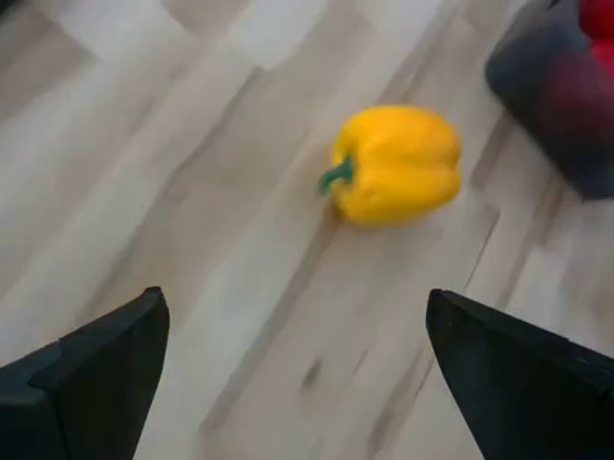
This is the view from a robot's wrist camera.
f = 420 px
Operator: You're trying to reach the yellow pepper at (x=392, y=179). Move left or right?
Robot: Right
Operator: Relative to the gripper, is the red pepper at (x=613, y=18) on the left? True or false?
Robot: False
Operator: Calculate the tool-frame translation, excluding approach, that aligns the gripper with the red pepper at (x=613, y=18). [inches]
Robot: Right by 10 inches and up by 4 inches
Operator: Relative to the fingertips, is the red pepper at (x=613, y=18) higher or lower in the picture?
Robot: Higher
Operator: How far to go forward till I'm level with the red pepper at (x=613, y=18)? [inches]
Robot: 10 inches
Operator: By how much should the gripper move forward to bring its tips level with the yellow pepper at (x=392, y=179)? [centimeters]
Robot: 14 centimeters
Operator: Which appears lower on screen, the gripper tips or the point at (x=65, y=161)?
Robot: The gripper tips
